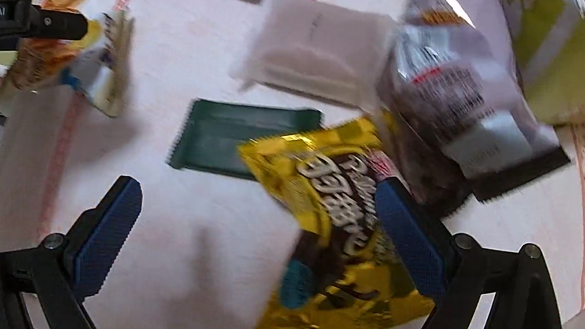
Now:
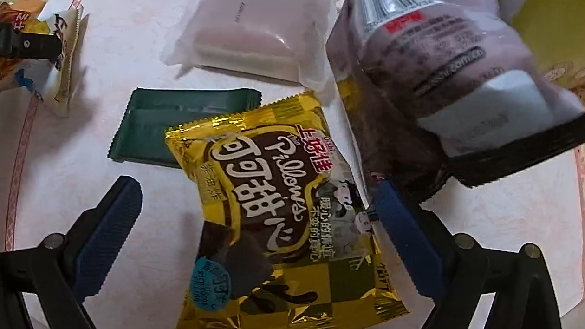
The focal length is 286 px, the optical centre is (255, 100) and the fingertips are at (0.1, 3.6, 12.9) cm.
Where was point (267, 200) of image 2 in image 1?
[349, 211]
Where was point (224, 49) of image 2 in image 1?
[294, 70]
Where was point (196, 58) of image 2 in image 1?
[261, 75]
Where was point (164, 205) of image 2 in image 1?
[229, 212]
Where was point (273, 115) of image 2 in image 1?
[336, 135]
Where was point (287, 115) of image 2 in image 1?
[349, 136]
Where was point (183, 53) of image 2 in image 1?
[249, 69]
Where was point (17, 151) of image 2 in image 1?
[56, 148]
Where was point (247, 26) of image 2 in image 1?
[316, 51]
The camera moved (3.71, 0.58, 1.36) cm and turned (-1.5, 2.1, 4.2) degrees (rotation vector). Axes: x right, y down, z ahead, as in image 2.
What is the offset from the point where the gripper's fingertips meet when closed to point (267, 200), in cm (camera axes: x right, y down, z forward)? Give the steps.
Same point in image 1: (349, 211)
Lens distortion: too large to triangulate
Depth ≈ 11.0 cm
Right of the camera ≈ 0.5 cm
Down from the camera ≈ 4.0 cm
From the fingertips = (right, down, depth) - fingertips = (0.5, 4.0, 11.0) - (0.1, 3.6, 12.9) = (0.4, 0.4, -1.9) cm
Between the fingers? yes
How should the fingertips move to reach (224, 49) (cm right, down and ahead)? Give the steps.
Same point in image 1: (294, 70)
Lens distortion: small
With the camera's turn undone = (294, 70) rotated by (1.5, -2.1, -4.2) degrees = (281, 60)
Shift in x = 281 - 224 = 57 px
Pixels from centre = 281 - 255 = 26 px
Depth = (focal length · move right - pixels from centre · move ahead) / shift = (286 · 3.71 - 26 · 1.36) / 57 = (1061.06 - 35.36) / 57 = 1025.7 / 57 = 18.0 cm
Right of the camera = (x - centre x) · depth / focal length = (224 - 255) · 18.0 / 286 = -2.0 cm
Down from the camera = (y - centre y) · depth / focal length = (49 - 100) · 18.0 / 286 = -3.2 cm
From the fingertips = (right, down, depth) - fingertips = (-2.0, -3.2, 18.0) - (0.1, 3.6, 12.9) = (-2.1, -6.8, 5.1) cm
Between the fingers? no
